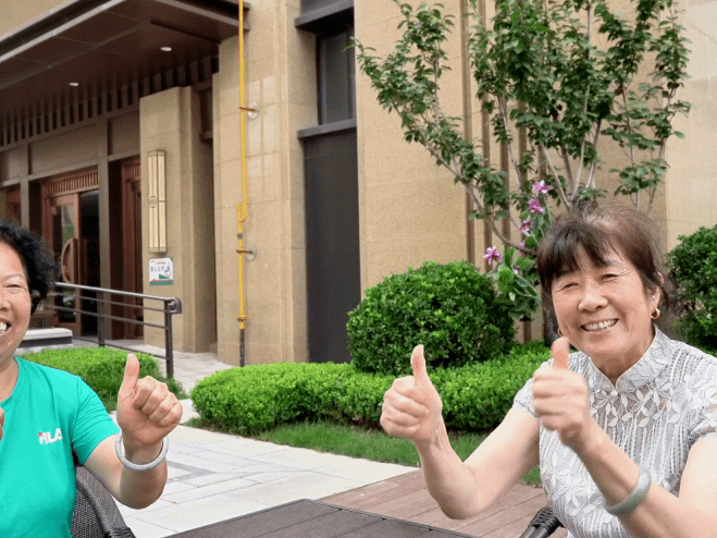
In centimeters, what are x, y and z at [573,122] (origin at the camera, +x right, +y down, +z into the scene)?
(189, -128, 687)

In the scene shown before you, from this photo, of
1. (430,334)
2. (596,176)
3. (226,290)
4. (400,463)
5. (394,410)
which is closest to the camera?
(394,410)

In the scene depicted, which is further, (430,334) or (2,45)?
(2,45)

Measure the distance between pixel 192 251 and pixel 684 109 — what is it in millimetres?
7798

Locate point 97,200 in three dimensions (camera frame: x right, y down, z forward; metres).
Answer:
(-5.32, -1.38, 15.59)

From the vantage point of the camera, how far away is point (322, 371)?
23.2 feet

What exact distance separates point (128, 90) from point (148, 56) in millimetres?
1911

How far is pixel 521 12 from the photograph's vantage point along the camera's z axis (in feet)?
22.1

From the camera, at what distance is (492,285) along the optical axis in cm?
706

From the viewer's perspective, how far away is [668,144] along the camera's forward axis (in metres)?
7.34

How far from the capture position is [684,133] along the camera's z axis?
24.4 ft

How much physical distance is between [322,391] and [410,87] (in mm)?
2930

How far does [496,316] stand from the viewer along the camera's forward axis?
686 cm

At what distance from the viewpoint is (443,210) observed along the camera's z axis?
8792 millimetres

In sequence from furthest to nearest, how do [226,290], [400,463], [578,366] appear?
[226,290] → [400,463] → [578,366]

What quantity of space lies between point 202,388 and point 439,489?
17.9ft

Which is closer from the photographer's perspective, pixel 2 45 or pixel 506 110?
pixel 506 110

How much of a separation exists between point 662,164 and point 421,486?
3.79 meters

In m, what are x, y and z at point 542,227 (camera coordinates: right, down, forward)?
(1.60, -0.36, 6.76)

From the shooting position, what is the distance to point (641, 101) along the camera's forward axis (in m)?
6.96

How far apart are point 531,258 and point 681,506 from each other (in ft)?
17.6

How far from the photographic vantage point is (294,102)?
35.4ft

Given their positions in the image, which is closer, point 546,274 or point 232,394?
point 546,274
